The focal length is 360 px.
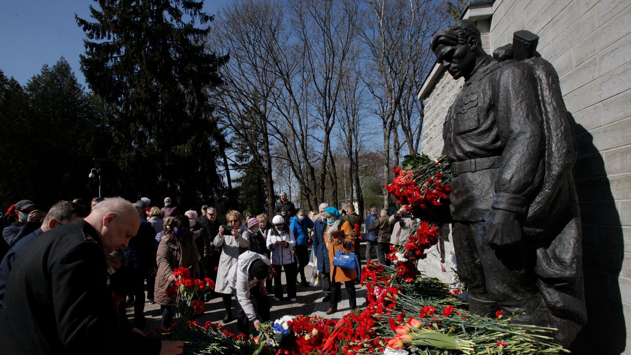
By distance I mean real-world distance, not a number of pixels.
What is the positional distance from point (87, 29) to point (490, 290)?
20.9 metres

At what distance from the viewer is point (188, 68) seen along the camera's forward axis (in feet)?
57.5

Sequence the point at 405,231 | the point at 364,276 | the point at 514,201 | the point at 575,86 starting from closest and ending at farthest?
the point at 514,201 < the point at 575,86 < the point at 364,276 < the point at 405,231

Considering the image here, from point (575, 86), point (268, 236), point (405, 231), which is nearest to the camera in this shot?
point (575, 86)

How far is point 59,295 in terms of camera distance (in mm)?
1626

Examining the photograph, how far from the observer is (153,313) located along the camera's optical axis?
22.2 ft

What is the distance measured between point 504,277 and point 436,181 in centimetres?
96

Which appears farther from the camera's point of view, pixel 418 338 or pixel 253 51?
pixel 253 51

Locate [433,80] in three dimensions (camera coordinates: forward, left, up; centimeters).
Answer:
(641, -209, 172)

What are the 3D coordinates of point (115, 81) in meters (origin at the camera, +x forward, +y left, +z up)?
(17.81, 9.85, 4.72)

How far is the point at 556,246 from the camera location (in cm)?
226

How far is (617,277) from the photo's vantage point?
2.51 meters

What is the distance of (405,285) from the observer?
3734 millimetres

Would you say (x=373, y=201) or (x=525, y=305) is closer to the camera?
(x=525, y=305)

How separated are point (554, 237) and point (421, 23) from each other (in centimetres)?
1746

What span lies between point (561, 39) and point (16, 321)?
413 centimetres

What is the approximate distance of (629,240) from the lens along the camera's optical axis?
240 centimetres

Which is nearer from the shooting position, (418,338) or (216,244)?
(418,338)

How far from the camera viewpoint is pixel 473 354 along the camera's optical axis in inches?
82.0

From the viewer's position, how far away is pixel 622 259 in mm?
2465

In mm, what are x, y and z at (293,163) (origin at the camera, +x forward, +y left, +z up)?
(19125, 1156, 739)

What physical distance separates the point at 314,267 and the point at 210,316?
257 cm

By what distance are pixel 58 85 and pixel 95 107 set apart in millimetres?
3002
